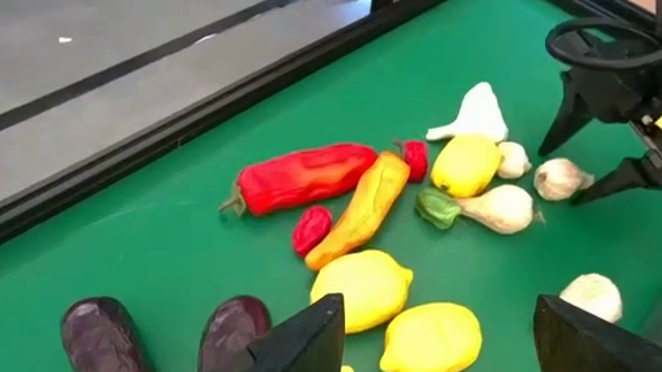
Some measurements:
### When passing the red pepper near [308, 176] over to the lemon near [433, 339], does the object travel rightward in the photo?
Yes.

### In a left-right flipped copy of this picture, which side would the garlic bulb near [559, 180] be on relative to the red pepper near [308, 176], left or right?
Left.

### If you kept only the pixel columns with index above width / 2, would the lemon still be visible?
Yes.

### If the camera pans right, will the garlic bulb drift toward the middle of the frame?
Yes.

